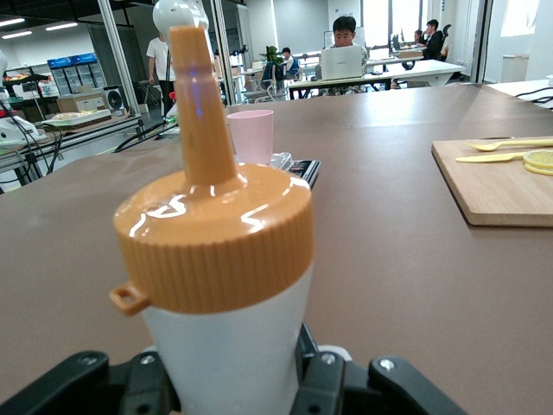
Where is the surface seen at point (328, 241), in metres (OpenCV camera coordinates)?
(0.058, 0.038, 0.387)

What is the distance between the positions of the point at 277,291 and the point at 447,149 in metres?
0.608

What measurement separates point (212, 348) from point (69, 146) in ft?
5.946

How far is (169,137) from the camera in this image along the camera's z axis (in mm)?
1109

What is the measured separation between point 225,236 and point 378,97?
1.523 m

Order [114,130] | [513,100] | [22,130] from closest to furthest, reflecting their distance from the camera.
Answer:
[513,100] → [22,130] → [114,130]

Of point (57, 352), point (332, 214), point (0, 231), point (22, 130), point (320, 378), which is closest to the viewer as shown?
point (320, 378)

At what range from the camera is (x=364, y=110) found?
118.5 cm

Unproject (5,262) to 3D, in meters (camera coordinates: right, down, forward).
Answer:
(-0.356, 0.070, 0.432)

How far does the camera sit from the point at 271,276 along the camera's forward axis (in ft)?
0.277

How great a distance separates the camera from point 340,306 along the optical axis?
28.6cm

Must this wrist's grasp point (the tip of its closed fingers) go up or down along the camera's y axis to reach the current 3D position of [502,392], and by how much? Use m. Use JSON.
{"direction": "down", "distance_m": 0.051}

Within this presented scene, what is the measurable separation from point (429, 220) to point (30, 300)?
454 mm

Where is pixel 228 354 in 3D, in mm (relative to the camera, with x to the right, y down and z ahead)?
(-14, 40, 91)

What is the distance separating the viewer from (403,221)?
410 millimetres

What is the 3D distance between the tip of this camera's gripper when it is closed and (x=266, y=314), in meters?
0.081

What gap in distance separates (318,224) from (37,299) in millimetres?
323

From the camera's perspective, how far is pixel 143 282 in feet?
0.267

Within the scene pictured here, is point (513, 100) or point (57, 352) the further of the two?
point (513, 100)

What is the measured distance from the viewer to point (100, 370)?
0.333ft

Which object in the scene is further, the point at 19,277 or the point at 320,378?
the point at 19,277

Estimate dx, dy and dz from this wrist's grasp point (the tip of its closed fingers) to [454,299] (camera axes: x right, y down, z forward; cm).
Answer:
(15.8, 1.6, 11.4)

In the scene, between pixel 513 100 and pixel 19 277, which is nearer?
pixel 19 277

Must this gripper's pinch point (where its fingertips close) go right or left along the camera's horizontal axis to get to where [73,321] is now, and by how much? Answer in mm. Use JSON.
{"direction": "left", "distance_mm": 180}

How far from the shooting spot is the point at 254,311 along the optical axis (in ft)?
0.282

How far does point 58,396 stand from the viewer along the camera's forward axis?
0.090 meters

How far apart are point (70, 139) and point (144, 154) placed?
0.930m
